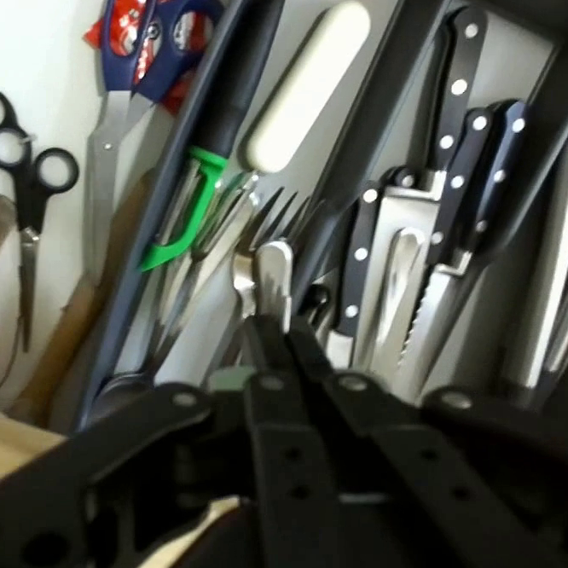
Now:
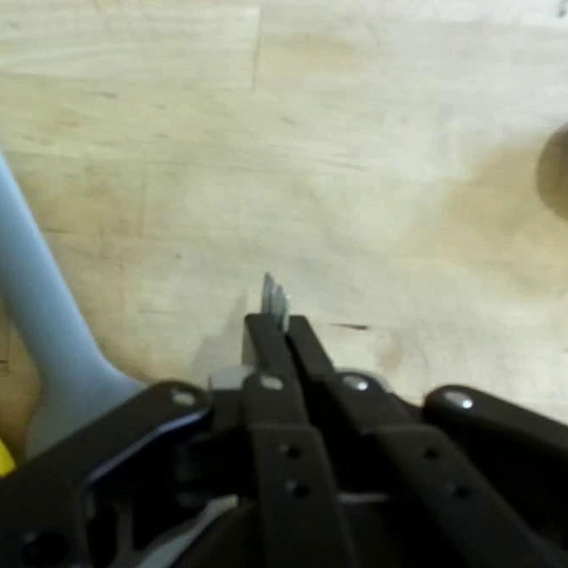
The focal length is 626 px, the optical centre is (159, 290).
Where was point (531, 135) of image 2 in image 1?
out of view
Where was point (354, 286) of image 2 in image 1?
out of view
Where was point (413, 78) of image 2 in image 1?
out of view
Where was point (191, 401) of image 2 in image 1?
on the gripper
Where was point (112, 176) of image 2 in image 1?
out of view
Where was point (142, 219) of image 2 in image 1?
out of view
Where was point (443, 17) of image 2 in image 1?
out of view
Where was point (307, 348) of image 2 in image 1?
on the gripper
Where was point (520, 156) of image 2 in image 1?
out of view
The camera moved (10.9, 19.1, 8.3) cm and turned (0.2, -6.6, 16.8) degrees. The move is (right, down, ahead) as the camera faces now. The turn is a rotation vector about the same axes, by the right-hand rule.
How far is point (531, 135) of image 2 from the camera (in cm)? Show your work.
Match in image 1: out of view, so can't triangulate
Depth by eye ≈ 19.7 cm
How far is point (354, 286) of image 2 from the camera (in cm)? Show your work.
Match in image 1: out of view, so can't triangulate
Depth by eye ≈ 20.9 cm
